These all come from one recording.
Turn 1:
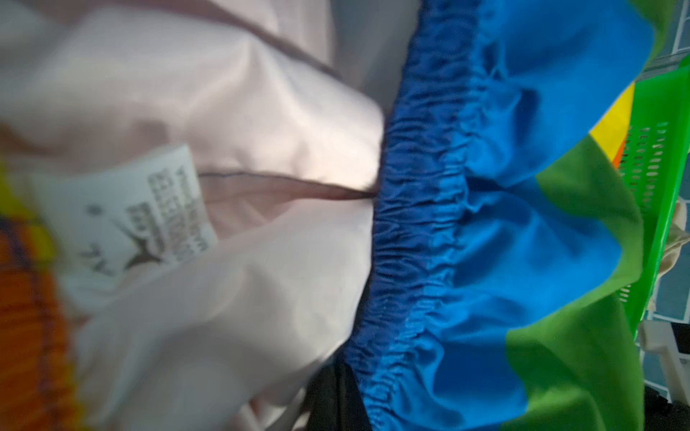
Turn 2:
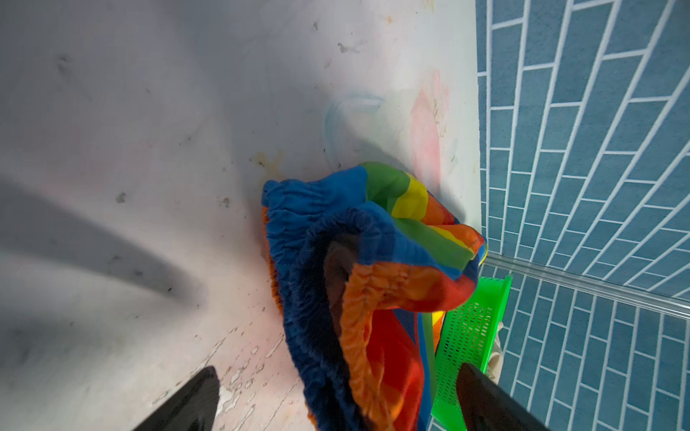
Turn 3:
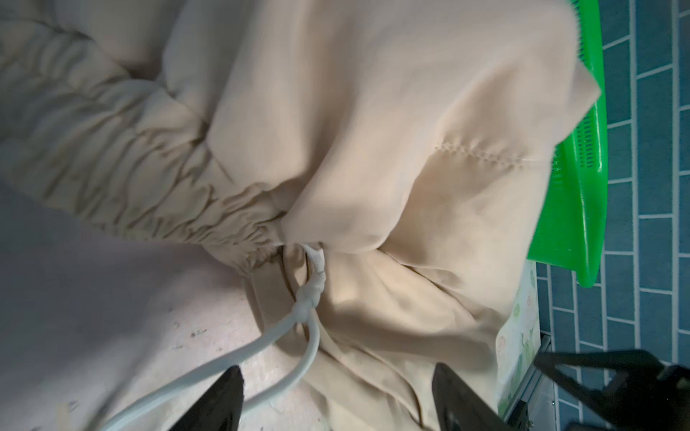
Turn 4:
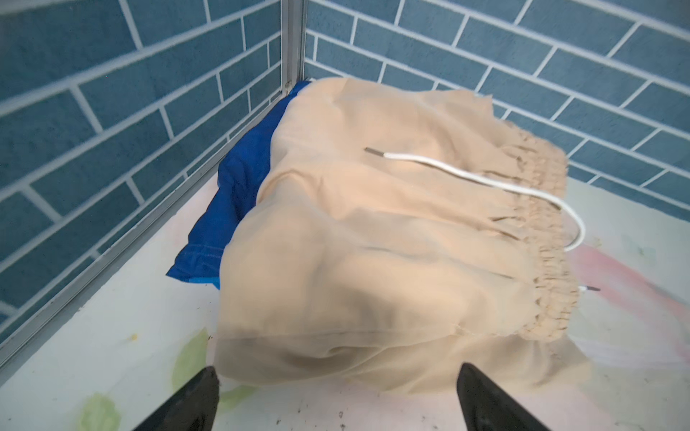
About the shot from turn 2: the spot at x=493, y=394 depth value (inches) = 2.8
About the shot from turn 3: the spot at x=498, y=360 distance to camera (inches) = 15.0
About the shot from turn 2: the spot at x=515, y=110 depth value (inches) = 16.0
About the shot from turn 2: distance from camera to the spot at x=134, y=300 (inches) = 3.7
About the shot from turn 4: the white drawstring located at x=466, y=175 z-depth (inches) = 8.4
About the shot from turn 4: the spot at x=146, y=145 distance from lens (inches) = 9.9
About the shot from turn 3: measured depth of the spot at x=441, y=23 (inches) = 2.6
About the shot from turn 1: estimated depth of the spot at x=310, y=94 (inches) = 2.5
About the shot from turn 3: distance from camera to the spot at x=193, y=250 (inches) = 4.9
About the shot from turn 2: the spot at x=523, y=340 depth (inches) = 28.8
